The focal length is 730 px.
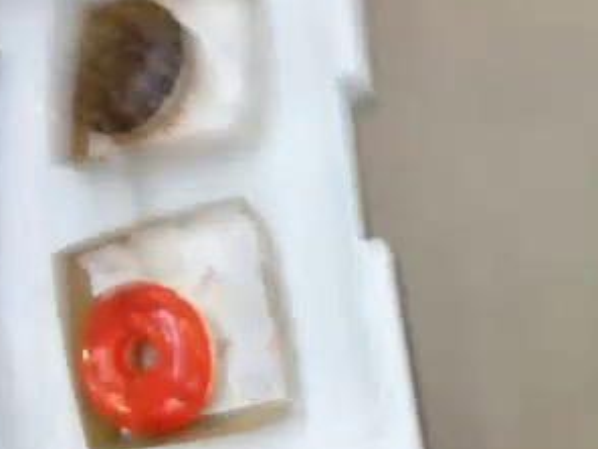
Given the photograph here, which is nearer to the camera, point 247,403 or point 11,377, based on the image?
point 247,403

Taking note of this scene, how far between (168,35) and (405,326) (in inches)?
9.41

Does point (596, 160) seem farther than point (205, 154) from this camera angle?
No

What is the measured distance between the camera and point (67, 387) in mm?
481

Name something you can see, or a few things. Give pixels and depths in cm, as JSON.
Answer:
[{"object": "red donut", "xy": [146, 354], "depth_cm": 42.9}]

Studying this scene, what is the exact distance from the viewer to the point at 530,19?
423mm

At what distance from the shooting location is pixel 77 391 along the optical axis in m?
0.446

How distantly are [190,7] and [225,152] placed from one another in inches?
4.10

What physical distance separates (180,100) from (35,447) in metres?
0.259

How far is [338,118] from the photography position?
43.0cm

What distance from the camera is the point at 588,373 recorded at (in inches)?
14.99

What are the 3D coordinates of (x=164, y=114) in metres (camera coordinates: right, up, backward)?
(-0.086, 0.069, -0.458)

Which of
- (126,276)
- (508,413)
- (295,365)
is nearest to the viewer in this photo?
(508,413)

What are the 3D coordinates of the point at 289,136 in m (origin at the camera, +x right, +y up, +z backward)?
(-0.006, 0.054, -0.452)

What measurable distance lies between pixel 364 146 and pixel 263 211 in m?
0.073

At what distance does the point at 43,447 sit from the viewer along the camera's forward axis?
0.482 meters

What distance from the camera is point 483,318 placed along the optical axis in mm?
404

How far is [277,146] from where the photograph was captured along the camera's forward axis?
1.488 ft
